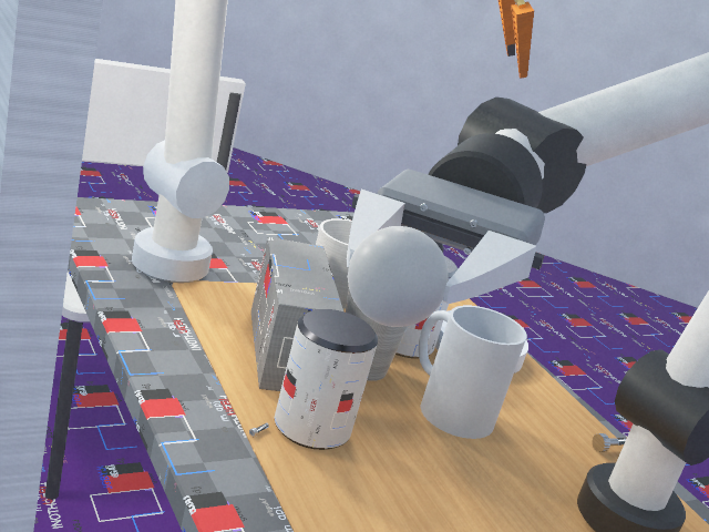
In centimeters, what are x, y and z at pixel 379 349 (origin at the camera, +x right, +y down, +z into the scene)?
(2.6, 8.7, 91.4)

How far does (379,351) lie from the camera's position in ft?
3.004

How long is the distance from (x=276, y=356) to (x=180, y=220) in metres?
0.251

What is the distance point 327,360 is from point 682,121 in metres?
0.347

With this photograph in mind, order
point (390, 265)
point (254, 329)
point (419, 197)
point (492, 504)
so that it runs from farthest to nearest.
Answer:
1. point (254, 329)
2. point (492, 504)
3. point (419, 197)
4. point (390, 265)

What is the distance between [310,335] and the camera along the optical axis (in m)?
0.760

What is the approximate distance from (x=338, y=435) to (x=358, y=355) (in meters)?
0.085

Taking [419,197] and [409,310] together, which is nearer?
[409,310]

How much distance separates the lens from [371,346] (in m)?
0.771

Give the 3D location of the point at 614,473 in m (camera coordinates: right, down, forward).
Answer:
(0.235, 0.188, 0.793)

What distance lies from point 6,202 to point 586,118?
52.0 cm

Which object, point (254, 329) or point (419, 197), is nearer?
point (419, 197)

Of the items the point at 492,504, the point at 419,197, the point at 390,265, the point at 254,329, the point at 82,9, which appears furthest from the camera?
the point at 254,329

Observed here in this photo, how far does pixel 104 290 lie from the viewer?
0.976 metres

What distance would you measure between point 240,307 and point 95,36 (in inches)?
31.51

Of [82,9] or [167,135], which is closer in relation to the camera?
[82,9]

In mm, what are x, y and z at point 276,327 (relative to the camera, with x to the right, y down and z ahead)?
(-75, 59, 839)

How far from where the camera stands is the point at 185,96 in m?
0.955

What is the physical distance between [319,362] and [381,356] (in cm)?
17.2

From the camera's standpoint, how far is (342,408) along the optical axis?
2.559 ft

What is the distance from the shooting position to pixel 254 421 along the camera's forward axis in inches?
31.98

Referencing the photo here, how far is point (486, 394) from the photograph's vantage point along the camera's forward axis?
85.8cm

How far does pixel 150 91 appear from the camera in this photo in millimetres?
1954
